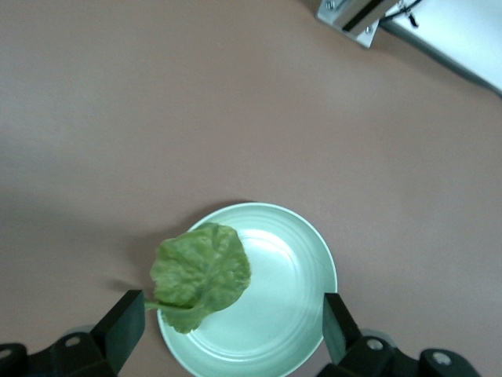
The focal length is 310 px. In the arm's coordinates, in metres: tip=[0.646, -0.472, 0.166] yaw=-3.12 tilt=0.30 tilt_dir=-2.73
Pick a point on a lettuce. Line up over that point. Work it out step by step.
Lettuce: pixel (201, 271)
Going straight down, the gripper lands at: (204, 259)
Error right in the picture ≈ -0.003 m
Error up in the picture ≈ -0.012 m
Picture right, in the arm's axes = (cos(yaw), sin(yaw)) = (cos(-3.12), sin(-3.12)) = (-1.000, -0.022)
Picture up, in the arm's axes = (-sin(yaw), cos(yaw)) = (0.022, -1.000)
Move = error right · picture right + error up · picture up = -0.003 · (-1.000, -0.022) + (-0.012) · (0.022, -1.000) = (0.003, 0.012) m
Goal = tip + move = (0.646, -0.472) + (0.003, 0.012) = (0.649, -0.460) m
Distance to move = √(0.003² + 0.012²) = 0.012 m
Lined up before moving (within 0.02 m)? 0.012 < 0.02, so yes
